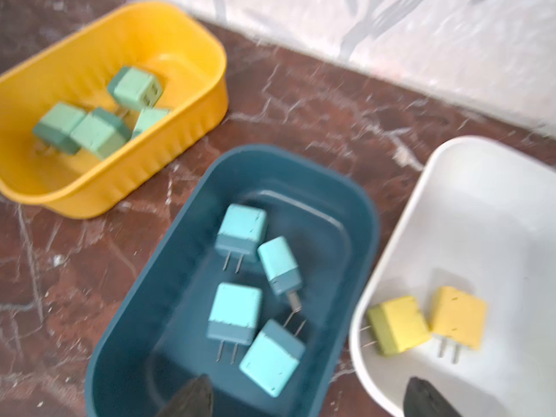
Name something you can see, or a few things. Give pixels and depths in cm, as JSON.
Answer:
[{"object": "dark blue box", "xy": [116, 391], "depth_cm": 23.1}, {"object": "white box", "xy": [484, 166], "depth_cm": 28.0}]

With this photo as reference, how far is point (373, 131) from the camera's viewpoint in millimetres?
361

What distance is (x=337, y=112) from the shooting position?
376 mm

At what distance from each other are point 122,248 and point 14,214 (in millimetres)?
131

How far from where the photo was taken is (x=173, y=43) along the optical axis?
0.404 metres

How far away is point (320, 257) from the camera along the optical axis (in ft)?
0.975

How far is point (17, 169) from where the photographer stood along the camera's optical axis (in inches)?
12.92

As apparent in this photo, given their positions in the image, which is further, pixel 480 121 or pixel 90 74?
pixel 90 74

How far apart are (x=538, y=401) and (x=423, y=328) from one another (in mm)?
95

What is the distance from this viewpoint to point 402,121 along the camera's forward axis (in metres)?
0.364

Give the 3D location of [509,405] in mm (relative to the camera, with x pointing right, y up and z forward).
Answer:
(198, -157, 223)

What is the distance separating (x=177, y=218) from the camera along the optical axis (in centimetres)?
25.8

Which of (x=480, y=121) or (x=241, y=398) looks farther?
(x=480, y=121)

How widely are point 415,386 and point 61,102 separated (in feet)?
1.443

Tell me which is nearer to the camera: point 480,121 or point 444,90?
point 480,121

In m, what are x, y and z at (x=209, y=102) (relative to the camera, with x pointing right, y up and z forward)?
(-0.072, 0.105, 0.329)

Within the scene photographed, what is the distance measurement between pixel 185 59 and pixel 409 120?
0.303 meters

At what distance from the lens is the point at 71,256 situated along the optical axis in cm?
32.3
